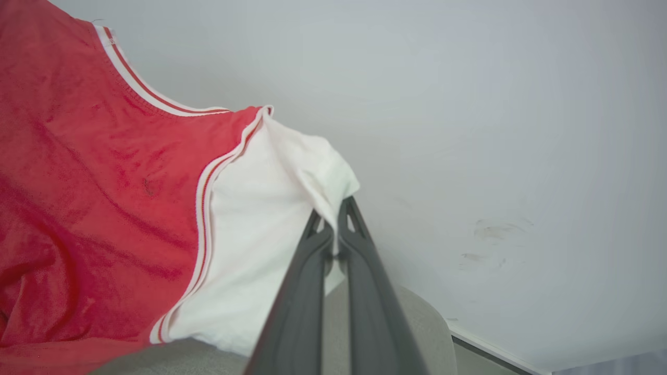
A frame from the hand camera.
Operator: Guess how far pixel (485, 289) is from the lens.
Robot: 64.5 cm.
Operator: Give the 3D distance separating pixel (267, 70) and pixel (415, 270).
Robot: 59.2 cm.
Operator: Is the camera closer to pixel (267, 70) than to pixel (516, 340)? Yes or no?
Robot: Yes.
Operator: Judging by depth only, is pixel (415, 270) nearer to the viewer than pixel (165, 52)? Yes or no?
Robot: No.
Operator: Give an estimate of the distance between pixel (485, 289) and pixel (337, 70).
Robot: 64.7 cm.
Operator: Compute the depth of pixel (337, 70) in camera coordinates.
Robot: 40.5 cm.
